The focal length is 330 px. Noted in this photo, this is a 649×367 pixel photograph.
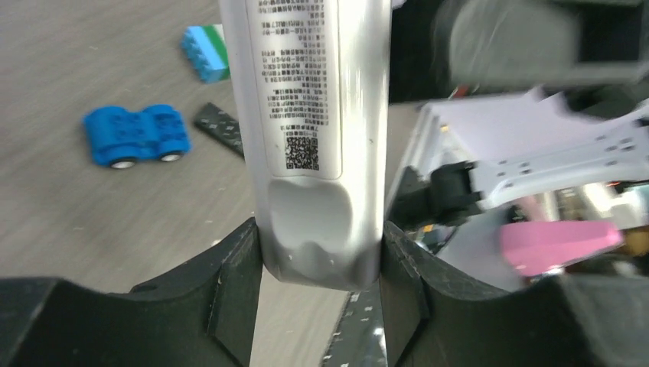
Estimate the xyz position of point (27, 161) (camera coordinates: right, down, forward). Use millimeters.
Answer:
(-272, -21, 300)

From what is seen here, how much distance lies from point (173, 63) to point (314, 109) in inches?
15.80

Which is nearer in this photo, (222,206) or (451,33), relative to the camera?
(451,33)

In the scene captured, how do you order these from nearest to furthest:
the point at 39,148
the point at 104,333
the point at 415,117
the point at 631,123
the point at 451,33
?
1. the point at 104,333
2. the point at 451,33
3. the point at 39,148
4. the point at 631,123
5. the point at 415,117

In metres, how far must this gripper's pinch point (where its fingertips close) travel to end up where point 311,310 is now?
0.31

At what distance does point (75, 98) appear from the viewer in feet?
1.12

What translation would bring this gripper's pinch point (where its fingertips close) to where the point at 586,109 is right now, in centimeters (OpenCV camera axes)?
(18.5, -7.0, 7.8)

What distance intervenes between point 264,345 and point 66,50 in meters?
0.39

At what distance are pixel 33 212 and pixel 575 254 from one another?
0.90m

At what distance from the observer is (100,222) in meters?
0.32

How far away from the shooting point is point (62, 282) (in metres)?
0.04

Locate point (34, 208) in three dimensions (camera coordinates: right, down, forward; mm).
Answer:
(-258, 21, 292)

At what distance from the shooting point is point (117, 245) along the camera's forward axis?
320 millimetres

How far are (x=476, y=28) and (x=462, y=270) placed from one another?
64.9cm

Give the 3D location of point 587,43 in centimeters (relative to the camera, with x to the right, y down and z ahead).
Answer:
(8.3, -4.5, 10.4)

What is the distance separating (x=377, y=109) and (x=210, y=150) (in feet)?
1.16

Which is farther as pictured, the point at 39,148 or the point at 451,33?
the point at 39,148

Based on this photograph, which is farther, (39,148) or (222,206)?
(222,206)

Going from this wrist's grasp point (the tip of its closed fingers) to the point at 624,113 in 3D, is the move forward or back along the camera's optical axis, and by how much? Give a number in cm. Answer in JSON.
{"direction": "forward", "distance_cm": 8.0}

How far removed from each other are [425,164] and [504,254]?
0.983 ft

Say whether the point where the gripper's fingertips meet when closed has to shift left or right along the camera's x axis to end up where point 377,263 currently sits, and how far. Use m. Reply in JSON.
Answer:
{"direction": "right", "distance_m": 0.022}

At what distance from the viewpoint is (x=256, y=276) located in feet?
0.40

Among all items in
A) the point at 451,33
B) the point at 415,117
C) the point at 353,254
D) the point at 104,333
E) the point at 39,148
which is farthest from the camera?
the point at 415,117

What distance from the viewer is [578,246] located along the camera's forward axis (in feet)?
2.21

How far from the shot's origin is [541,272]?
2.526 feet

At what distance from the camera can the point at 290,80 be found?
0.305 ft

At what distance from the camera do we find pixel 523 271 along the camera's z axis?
777mm
